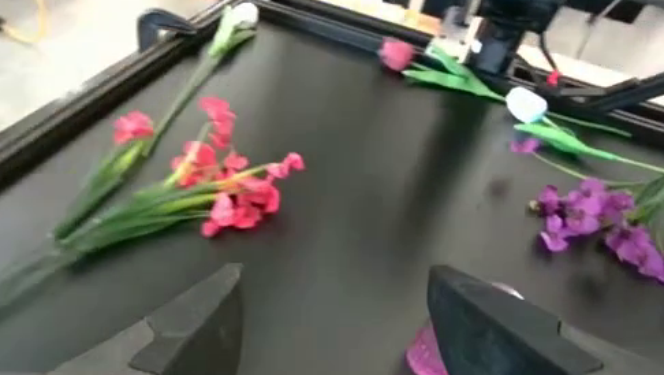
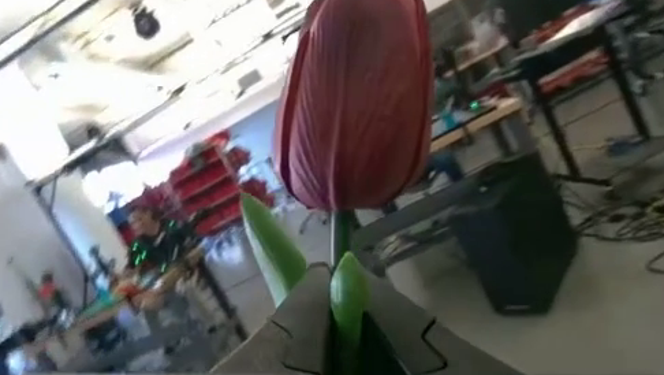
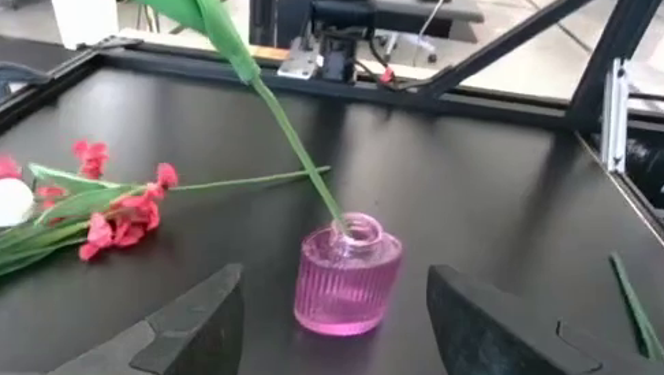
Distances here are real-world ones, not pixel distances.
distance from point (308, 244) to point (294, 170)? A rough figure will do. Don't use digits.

eight inches

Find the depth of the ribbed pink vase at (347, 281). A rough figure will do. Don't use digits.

eleven inches

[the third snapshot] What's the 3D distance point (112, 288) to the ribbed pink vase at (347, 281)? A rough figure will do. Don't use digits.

seven inches

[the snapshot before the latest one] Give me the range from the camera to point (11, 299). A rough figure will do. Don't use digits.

one hundred thirty-two inches

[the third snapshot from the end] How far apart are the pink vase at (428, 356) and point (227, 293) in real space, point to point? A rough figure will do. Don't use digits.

ten inches

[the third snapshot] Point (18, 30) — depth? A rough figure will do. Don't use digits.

one hundred nineteen inches

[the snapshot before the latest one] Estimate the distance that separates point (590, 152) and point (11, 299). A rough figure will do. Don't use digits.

one hundred seventy-eight inches

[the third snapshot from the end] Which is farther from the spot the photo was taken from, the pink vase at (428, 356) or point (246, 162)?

point (246, 162)

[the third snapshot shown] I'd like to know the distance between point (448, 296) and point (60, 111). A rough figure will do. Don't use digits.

twenty-three inches

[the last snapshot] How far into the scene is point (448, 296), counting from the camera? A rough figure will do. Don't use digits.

four inches

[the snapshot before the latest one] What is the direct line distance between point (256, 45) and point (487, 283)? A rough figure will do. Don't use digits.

one hundred thirty-four inches

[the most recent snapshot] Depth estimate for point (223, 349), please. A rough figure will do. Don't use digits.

three inches

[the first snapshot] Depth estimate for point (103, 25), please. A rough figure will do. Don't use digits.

eighty-eight inches

